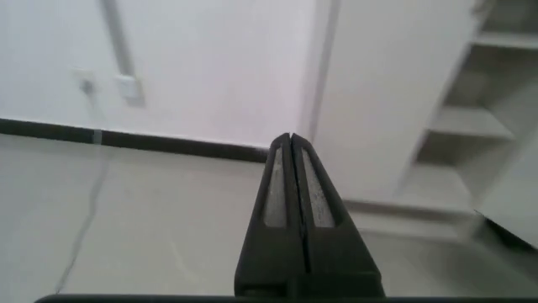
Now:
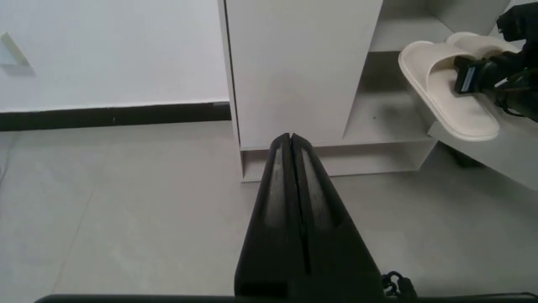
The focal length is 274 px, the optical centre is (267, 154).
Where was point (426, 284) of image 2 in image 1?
out of view
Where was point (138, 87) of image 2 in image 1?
[221, 128]
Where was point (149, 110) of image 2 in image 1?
[224, 147]
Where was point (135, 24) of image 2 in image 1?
[235, 81]
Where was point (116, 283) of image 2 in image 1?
[182, 290]
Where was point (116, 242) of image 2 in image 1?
[185, 255]
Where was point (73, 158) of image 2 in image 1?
[157, 177]
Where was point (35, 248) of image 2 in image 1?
[120, 247]
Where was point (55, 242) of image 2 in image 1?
[136, 245]
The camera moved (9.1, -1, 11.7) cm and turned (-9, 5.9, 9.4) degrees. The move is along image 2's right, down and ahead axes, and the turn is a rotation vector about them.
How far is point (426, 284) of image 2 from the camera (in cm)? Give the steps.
Match in image 1: out of view, so can't triangulate
Depth ≈ 58.5 cm
